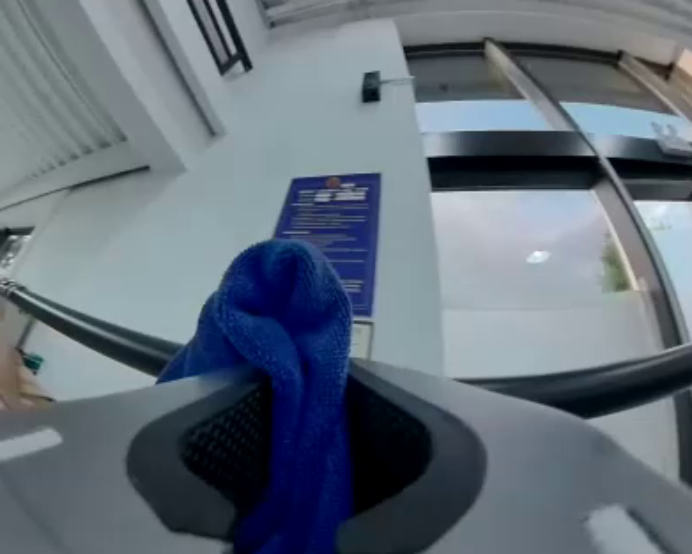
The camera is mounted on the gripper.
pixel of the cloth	column 278, row 436
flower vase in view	NO
